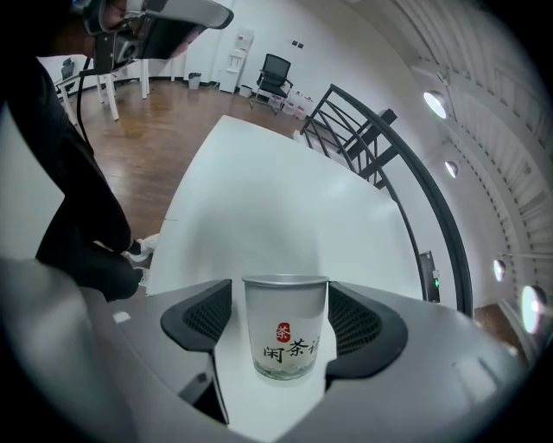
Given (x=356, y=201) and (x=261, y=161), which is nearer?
(x=261, y=161)

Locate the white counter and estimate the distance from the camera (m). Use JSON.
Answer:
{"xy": [260, 208], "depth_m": 0.178}

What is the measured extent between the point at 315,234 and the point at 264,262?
0.10 metres

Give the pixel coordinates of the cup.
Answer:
(284, 333)

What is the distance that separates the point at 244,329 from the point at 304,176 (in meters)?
0.26

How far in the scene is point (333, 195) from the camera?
270 mm

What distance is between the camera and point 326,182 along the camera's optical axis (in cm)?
27.9

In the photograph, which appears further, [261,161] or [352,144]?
[352,144]

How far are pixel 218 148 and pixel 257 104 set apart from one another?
3.05 meters

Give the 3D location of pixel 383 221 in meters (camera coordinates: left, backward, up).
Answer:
(-0.333, -0.347, -0.007)

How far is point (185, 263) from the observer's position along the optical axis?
113 millimetres

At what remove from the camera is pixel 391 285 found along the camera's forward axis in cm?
24.0

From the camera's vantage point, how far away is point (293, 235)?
0.600 ft

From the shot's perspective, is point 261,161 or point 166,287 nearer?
point 166,287

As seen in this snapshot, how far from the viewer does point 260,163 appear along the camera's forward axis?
216mm

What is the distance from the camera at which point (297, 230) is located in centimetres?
19.0

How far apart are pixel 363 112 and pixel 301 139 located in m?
1.15

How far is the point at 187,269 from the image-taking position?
0.364ft

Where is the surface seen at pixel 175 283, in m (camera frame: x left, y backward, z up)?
(0.101, -0.101, -0.064)
